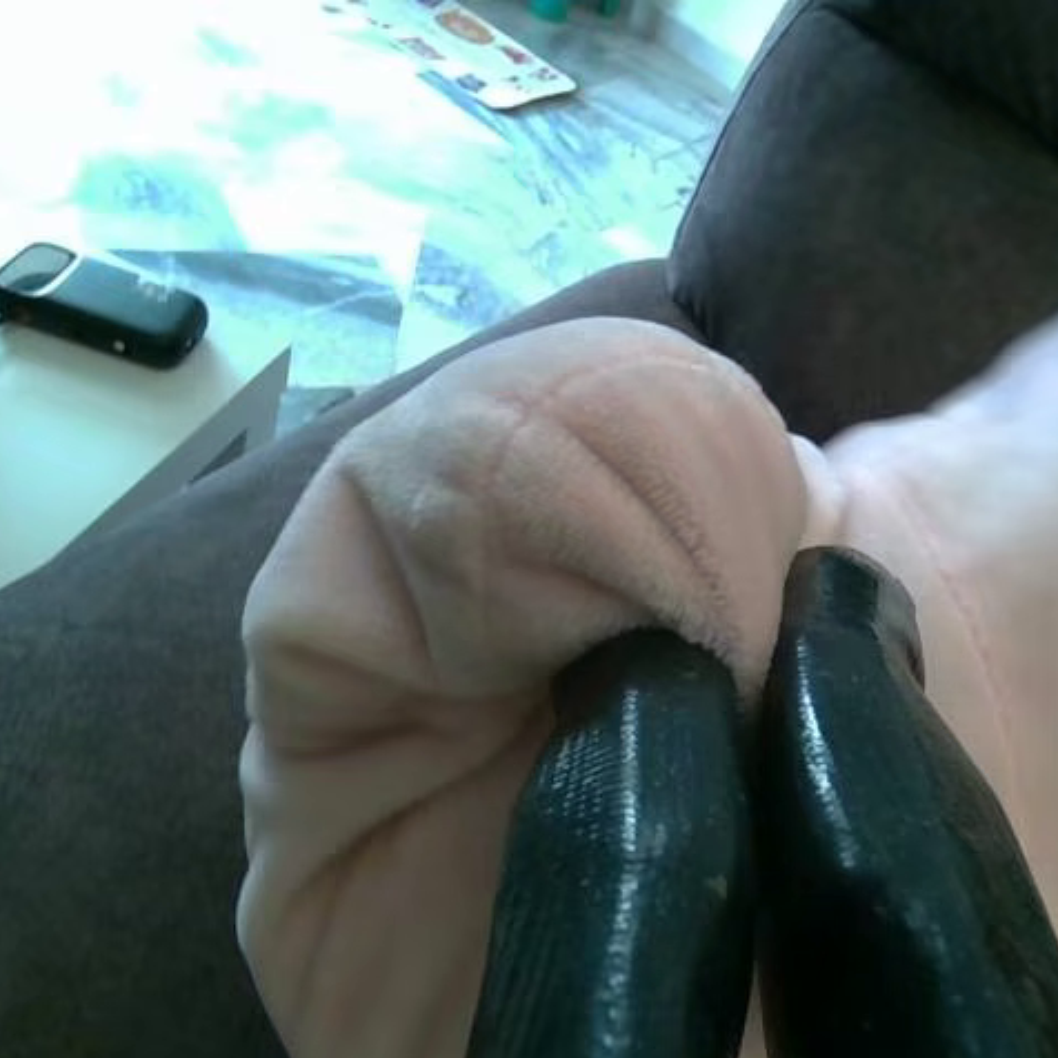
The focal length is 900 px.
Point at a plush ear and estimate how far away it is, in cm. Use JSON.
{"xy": [590, 483], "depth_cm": 7.6}
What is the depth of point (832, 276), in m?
0.480
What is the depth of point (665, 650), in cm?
7.2
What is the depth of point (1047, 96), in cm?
44.7
